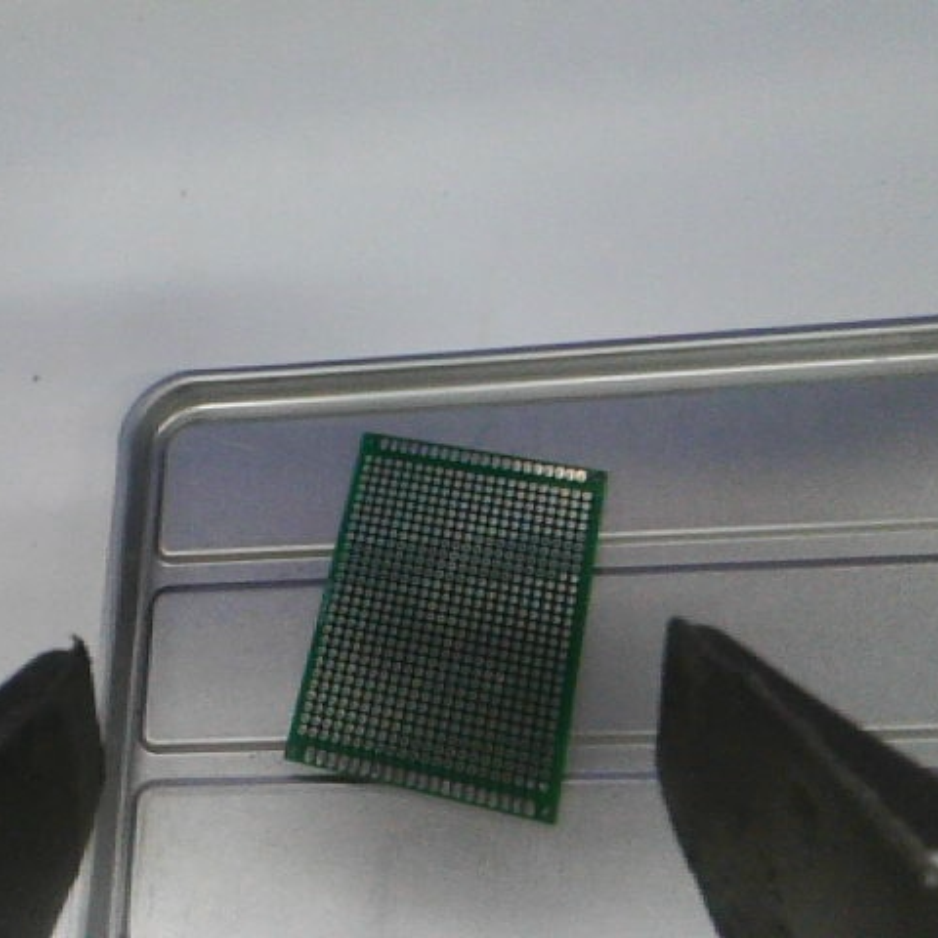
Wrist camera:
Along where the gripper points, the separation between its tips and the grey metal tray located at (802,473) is 11.2 centimetres.
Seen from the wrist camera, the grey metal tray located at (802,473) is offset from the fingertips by 9.9 centimetres right.
